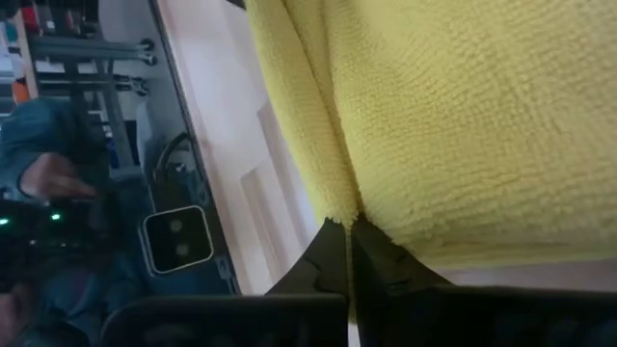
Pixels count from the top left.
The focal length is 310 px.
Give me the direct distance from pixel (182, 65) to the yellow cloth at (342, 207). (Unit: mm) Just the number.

214

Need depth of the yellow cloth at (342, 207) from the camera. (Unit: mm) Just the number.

99

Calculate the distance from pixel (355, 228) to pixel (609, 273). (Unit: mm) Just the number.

58

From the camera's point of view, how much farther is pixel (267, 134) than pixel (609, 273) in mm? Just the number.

102

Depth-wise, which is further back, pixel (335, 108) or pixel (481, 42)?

pixel (335, 108)

